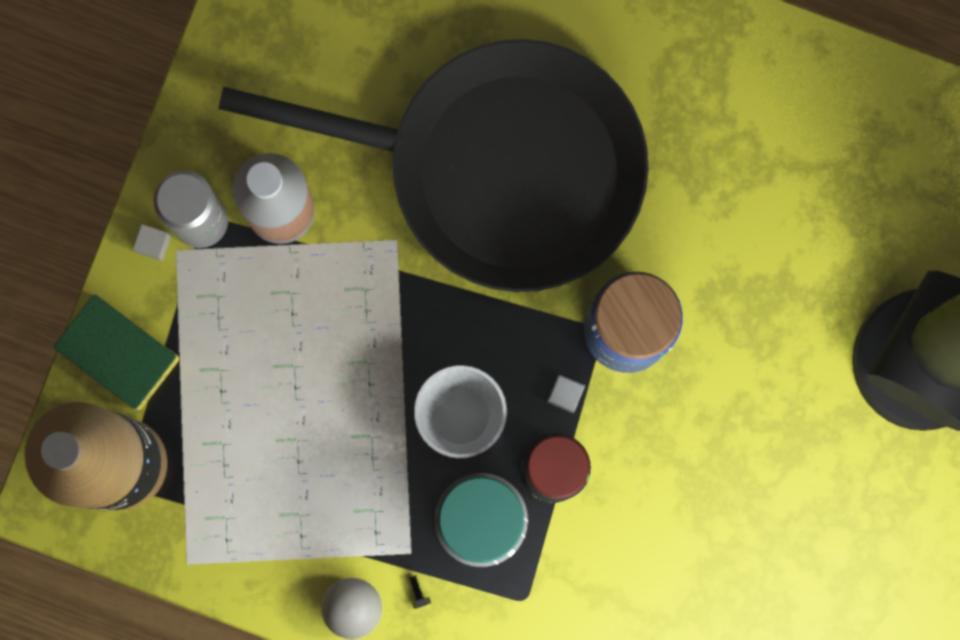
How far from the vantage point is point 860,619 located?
6.789ft

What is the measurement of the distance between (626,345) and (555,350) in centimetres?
15.3

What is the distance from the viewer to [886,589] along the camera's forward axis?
207.2 centimetres

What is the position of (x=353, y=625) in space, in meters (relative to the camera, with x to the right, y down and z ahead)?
(-0.115, 0.279, 2.014)

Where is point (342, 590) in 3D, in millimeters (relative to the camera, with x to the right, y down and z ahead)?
(-126, 247, 2019)

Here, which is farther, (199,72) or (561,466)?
(199,72)

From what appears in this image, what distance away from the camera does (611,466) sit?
208.2 cm

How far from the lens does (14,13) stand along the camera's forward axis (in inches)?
109.35

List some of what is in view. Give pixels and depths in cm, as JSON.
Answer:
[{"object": "jar", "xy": [633, 322], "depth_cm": 195.3}, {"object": "ball", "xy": [351, 608], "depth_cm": 201.1}]

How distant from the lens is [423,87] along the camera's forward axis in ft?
6.80

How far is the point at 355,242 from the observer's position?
2101mm

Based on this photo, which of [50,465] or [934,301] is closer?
[50,465]

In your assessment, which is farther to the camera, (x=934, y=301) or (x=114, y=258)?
(x=114, y=258)

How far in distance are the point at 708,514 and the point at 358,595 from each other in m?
0.34

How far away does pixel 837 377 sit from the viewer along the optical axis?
2.09 m

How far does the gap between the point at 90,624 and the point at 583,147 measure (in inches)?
38.85

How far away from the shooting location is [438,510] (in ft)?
6.38

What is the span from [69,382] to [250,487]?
19.9 cm
